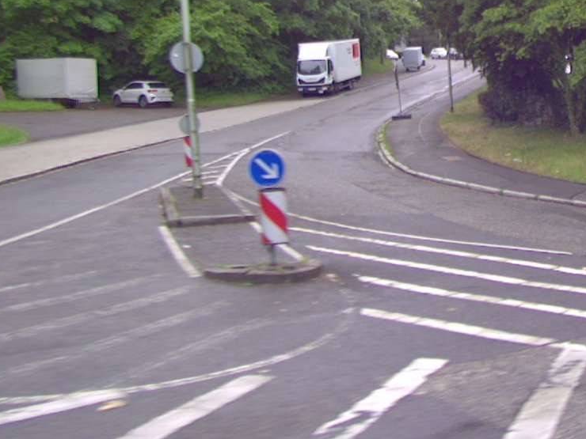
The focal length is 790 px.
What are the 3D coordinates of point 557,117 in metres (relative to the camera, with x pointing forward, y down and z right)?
(25.22, -3.26, 8.79)

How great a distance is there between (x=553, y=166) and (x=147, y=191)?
9912 millimetres

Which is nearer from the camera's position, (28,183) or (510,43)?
(28,183)

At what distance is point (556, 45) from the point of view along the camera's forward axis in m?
22.2

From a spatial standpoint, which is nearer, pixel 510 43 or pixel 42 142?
pixel 510 43

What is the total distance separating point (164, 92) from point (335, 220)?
3609 cm

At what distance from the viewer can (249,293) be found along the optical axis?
8.68m

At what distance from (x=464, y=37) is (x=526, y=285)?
55.4 feet

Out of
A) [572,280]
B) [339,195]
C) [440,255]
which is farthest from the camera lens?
[339,195]

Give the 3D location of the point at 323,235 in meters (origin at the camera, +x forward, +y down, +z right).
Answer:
(12.29, 0.23, 0.49)

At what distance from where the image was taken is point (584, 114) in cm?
2266

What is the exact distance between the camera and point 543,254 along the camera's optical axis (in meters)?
10.6

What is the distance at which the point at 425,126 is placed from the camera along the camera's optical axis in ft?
96.2

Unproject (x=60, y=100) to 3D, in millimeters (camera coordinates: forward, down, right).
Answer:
(47933, -6531, -12775)

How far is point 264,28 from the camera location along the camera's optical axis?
51.5 meters

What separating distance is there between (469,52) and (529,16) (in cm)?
333

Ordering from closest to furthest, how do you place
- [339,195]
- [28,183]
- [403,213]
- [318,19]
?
[403,213] → [339,195] → [28,183] → [318,19]

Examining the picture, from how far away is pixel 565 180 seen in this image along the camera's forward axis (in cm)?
1864

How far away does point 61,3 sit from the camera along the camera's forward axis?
48.5 m

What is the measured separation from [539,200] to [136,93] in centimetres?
3549

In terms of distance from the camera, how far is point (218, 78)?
5015 centimetres

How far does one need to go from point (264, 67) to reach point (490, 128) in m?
28.7

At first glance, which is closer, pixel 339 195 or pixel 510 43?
pixel 339 195
